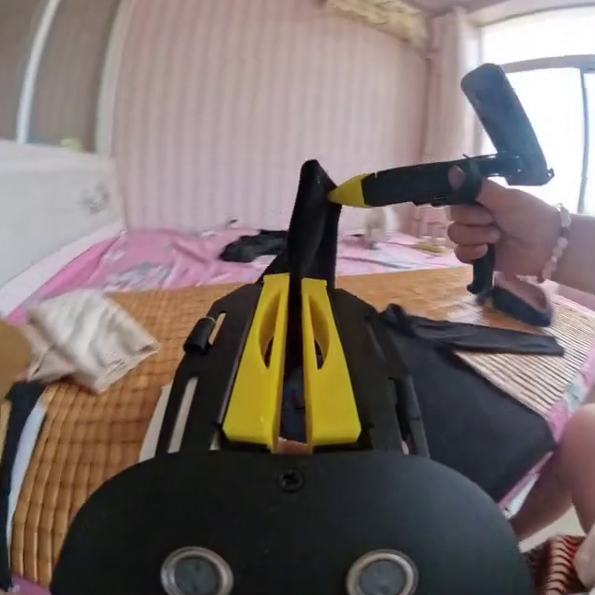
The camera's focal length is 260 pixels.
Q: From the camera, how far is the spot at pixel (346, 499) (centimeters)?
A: 4.5
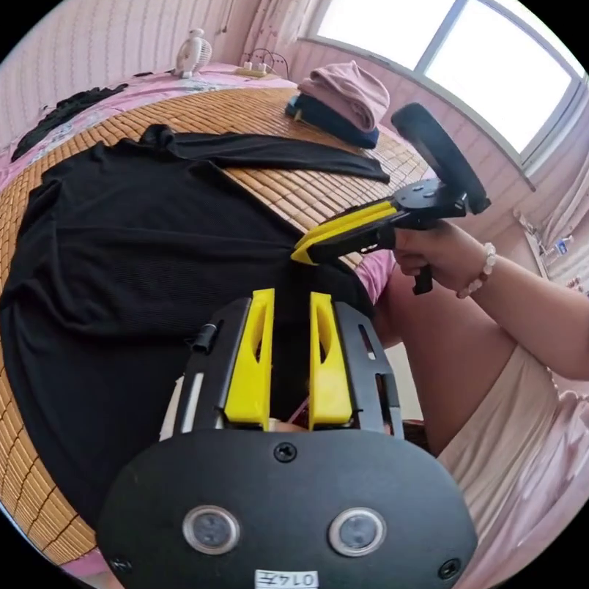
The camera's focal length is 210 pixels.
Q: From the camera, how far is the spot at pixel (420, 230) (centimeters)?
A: 16.4
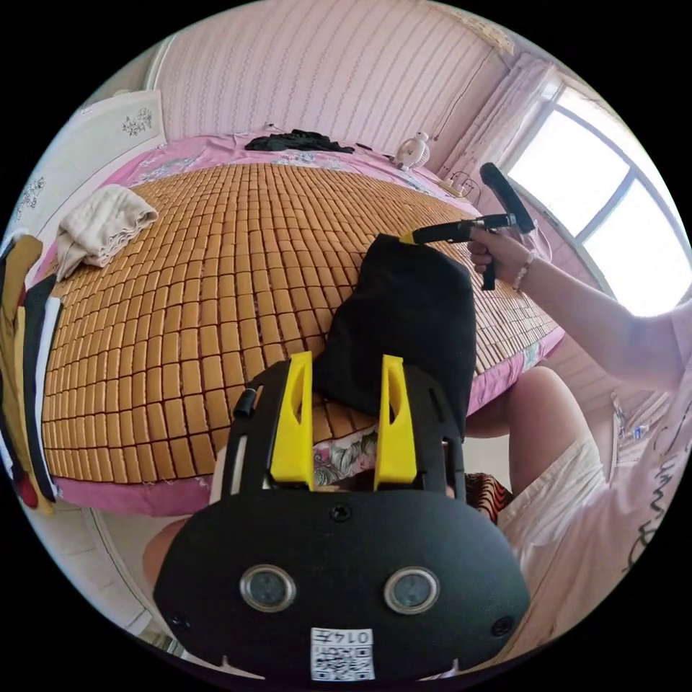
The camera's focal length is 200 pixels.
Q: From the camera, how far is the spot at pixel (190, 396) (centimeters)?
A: 18.0
